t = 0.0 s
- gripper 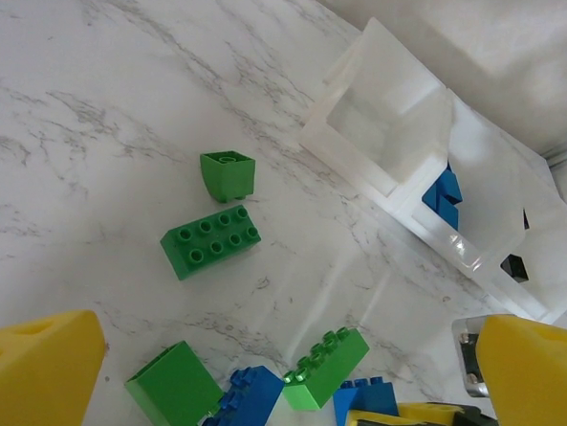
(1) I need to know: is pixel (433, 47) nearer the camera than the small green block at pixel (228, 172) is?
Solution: No
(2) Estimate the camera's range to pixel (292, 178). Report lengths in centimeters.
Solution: It's roughly 35.2 centimeters from the lens.
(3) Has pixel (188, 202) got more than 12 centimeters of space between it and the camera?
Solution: Yes
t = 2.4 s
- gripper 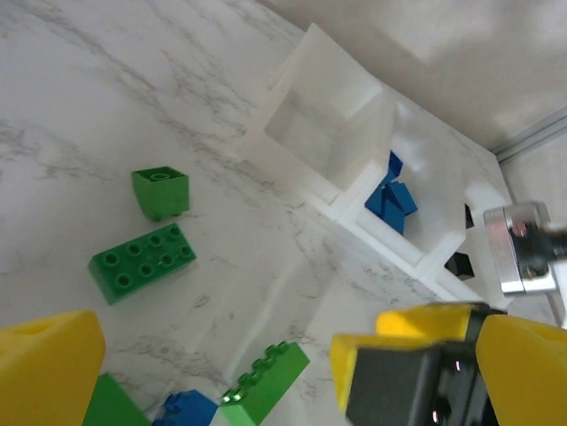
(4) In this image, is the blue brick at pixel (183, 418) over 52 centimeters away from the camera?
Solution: No
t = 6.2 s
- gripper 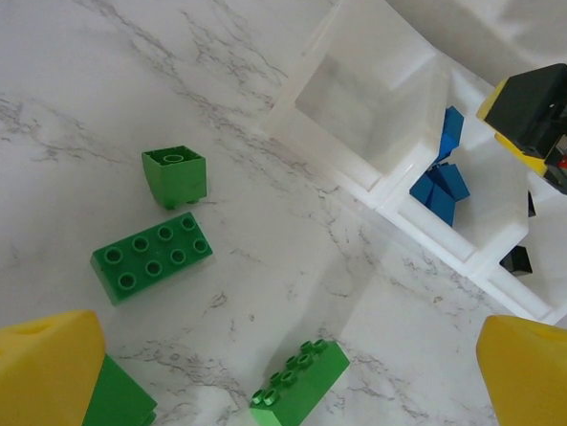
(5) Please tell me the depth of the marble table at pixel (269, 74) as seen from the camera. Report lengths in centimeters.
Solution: I'd say 35.6 centimeters.
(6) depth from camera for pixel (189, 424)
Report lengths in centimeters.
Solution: Maybe 21.6 centimeters.
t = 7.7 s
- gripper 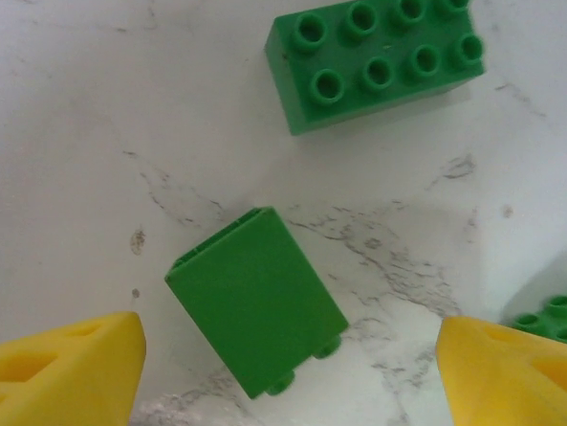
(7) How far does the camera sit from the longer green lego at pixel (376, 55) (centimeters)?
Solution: 10.9 centimeters, roughly.
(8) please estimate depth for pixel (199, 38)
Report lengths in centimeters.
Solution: Close to 12.0 centimeters.
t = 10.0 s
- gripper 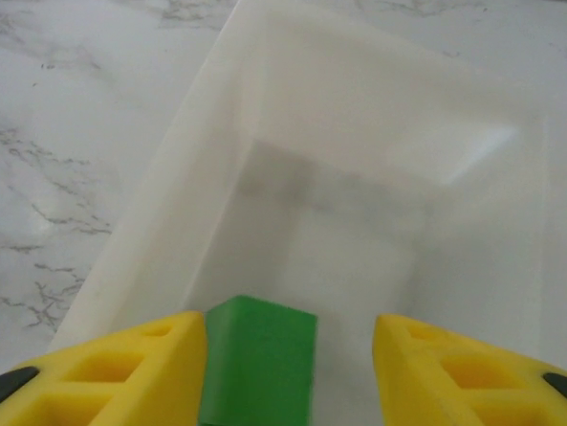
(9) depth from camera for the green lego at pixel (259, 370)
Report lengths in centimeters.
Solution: Estimated at 10.5 centimeters.
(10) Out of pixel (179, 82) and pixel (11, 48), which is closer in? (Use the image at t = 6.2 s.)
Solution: Going with pixel (11, 48).
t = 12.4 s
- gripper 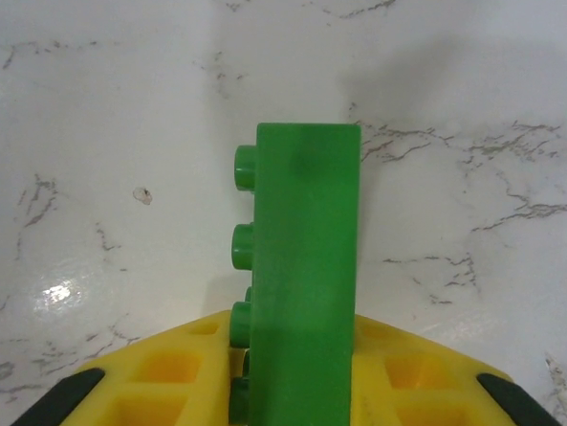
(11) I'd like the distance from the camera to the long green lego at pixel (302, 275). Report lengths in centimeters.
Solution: Looks like 6.8 centimeters.
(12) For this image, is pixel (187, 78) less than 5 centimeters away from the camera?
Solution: No
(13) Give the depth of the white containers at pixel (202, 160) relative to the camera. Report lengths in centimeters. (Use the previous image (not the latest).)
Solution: Approximately 10.8 centimeters.
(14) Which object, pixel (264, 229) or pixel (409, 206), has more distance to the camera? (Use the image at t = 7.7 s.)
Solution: That would be pixel (409, 206).
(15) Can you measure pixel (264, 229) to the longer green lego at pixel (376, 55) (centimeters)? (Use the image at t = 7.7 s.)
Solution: Straight line: 6.1 centimeters.
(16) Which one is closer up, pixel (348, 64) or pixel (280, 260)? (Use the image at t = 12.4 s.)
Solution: Pixel (280, 260) is in front.
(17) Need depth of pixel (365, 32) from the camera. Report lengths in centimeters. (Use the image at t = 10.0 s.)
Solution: Roughly 12.6 centimeters from the viewpoint.
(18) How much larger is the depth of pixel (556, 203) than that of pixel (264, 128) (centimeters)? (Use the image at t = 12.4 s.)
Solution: 4.2 centimeters farther.
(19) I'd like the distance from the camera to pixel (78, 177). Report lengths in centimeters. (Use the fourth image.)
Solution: Looks like 11.3 centimeters.
